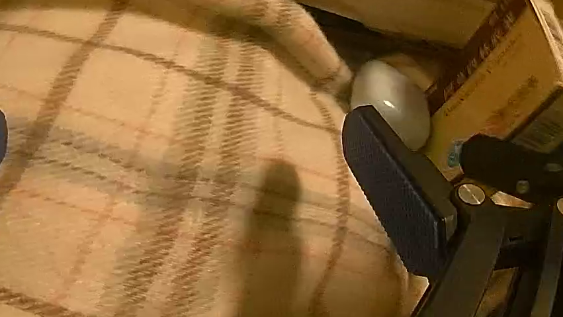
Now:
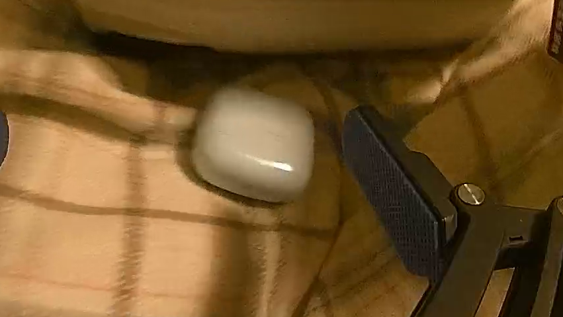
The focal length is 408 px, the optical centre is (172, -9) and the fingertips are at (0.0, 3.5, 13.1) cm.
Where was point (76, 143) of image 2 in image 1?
[284, 74]
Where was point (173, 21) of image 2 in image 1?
out of view
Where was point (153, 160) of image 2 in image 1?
[326, 103]
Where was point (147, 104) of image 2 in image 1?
[335, 54]
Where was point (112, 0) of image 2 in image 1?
out of view
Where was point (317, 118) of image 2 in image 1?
[429, 97]
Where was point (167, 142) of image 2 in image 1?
[331, 93]
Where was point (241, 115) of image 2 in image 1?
[385, 83]
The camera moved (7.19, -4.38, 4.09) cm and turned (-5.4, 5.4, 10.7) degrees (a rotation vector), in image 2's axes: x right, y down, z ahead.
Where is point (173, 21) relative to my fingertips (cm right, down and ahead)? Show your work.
In image 1: out of view, so can't triangulate
Depth by eye: about 16.1 cm
Right of the camera = (x - centre x) * depth / focal length = (173 - 172) * 16.1 / 408 = 0.0 cm
Down from the camera = (y - centre y) * depth / focal length = (21 - (-9)) * 16.1 / 408 = 1.2 cm
From the fingertips = (right, down, depth) - fingertips = (0.0, 1.2, 16.1) - (0.0, 3.5, 13.1) = (0.0, -2.3, 3.0) cm
Between the fingers? no
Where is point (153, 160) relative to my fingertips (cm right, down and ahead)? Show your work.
In image 1: (326, 103)
Lens distortion: too large to triangulate
Depth by eye: about 14.9 cm
Right of the camera: about -0.7 cm
Down from the camera: about 6.6 cm
From the fingertips = (right, down, depth) - fingertips = (-0.7, 6.6, 14.9) - (0.0, 3.5, 13.1) = (-0.7, 3.1, 1.8) cm
Between the fingers? no
